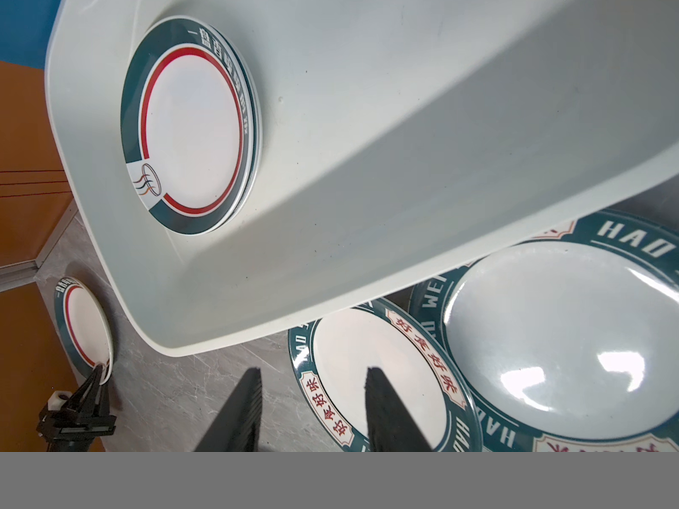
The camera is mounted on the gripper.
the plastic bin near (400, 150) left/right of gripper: Right.
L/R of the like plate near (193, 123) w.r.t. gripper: Left.
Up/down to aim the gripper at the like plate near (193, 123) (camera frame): Up.
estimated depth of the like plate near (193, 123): 301 mm.
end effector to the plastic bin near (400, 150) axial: 159 mm.
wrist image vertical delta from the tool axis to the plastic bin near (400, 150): Up by 33 mm.
